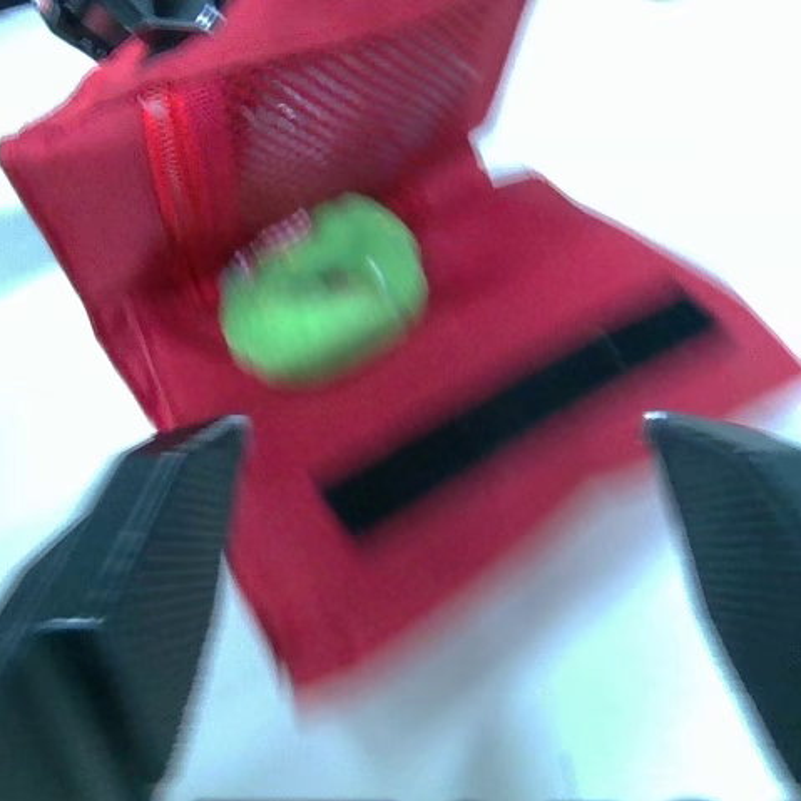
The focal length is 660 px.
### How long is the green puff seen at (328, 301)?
Around 6.9 centimeters

